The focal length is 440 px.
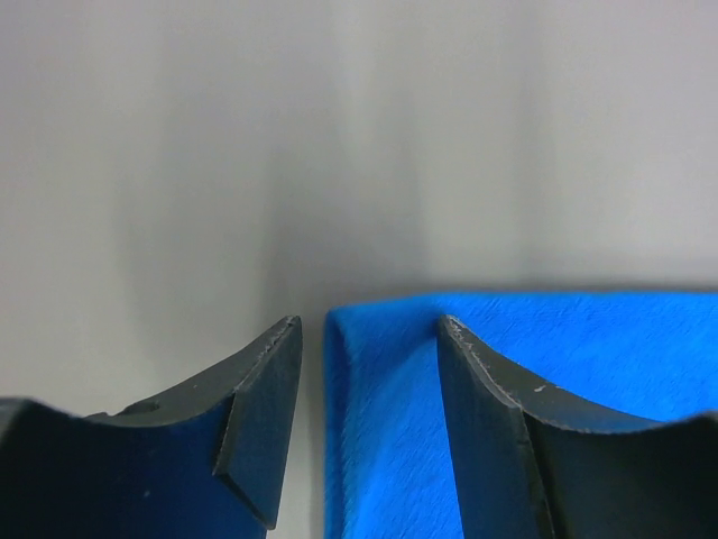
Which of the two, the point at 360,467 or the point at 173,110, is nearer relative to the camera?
the point at 173,110

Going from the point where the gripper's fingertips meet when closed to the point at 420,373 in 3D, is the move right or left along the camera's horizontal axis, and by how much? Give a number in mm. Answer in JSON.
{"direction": "right", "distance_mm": 20}

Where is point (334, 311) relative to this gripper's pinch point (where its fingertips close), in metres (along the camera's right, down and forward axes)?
(-0.011, -0.005, 0.004)

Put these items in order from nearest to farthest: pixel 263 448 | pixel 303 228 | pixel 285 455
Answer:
pixel 263 448
pixel 285 455
pixel 303 228

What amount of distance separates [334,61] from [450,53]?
0.044m

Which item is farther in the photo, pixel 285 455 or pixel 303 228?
pixel 303 228

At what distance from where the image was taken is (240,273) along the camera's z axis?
146mm

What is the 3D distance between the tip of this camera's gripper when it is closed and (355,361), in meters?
0.014

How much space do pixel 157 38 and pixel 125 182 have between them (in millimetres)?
46

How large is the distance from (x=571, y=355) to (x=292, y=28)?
0.161 m

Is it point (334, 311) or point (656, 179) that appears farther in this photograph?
point (656, 179)

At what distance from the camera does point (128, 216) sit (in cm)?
13.6

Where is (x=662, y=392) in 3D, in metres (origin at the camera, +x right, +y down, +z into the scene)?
(0.129, 0.053, 0.188)

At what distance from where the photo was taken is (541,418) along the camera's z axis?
0.212 feet

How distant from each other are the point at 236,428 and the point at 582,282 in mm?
154

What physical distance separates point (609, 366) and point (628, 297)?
0.030 m

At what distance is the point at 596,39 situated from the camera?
17.7cm

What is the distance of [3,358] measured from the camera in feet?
0.424

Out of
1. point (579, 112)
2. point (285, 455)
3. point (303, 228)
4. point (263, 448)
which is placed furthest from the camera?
point (579, 112)

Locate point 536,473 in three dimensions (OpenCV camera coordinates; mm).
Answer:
(24, 28, 60)

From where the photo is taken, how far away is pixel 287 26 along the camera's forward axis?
0.146 meters

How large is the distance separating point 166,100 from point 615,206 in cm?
17.7

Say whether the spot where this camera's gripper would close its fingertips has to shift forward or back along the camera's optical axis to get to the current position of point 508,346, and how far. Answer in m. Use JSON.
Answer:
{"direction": "forward", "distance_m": 0.020}

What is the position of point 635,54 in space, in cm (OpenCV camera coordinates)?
(11.4, -9.1, 18.3)

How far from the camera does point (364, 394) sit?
0.157m

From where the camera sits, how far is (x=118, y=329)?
0.449 ft

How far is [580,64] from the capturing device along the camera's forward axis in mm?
176
